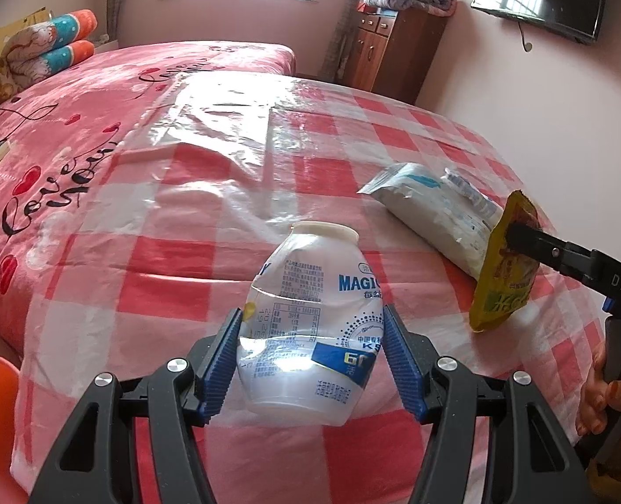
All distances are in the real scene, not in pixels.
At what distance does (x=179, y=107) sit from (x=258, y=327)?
303 millimetres

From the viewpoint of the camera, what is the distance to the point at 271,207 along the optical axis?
0.20m

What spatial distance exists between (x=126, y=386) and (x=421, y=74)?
5.970ft

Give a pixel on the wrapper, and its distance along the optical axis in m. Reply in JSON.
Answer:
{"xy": [439, 211], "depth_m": 0.204}

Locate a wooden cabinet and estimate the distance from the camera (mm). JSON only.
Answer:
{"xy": [382, 48], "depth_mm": 1221}

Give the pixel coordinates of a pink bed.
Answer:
(74, 110)

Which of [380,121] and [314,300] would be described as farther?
[380,121]

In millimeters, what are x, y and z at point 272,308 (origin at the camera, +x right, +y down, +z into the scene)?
(-16, 24, 112)

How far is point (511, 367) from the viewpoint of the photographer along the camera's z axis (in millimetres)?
150

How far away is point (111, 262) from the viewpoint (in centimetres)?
13.9

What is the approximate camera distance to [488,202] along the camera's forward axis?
22.8cm

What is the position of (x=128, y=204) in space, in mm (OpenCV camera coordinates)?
(-138, -35, 169)

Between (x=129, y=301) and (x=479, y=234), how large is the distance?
270 mm

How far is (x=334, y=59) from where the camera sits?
79.65 inches

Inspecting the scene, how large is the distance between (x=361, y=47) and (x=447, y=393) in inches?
86.59

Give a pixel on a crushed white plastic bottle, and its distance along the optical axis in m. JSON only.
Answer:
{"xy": [312, 308], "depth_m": 0.112}

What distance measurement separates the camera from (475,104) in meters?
0.92

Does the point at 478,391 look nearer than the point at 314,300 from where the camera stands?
Yes

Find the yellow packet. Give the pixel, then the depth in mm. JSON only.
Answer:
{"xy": [503, 277], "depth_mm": 152}

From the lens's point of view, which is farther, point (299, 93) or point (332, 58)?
point (332, 58)

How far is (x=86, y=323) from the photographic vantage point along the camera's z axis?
11.1cm

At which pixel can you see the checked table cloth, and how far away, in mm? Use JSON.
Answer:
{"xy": [176, 290], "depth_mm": 141}

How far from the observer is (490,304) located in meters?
0.16
